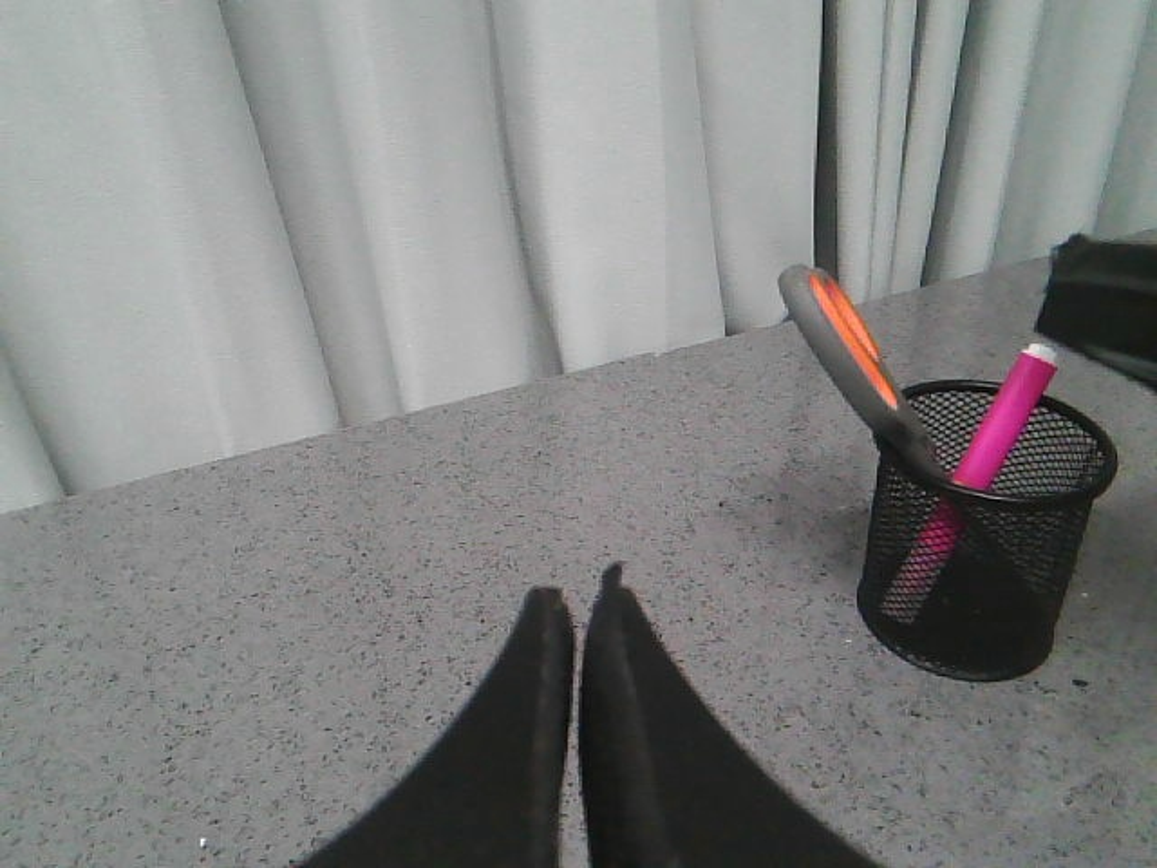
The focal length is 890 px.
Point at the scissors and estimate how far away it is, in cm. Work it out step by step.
Pixel: (821, 308)
Opposite edges: (794, 266), (924, 469)
Apparent size = √((924 − 794)² + (469 − 266)²) = 241 px
Real size ≈ 9.2 cm
Distance from the camera = focal length × real size ÷ apparent size = 890 × 9.2 ÷ 241 = 34.0 cm
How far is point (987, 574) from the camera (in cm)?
34.0
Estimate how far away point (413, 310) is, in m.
0.546
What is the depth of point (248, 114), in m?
0.465
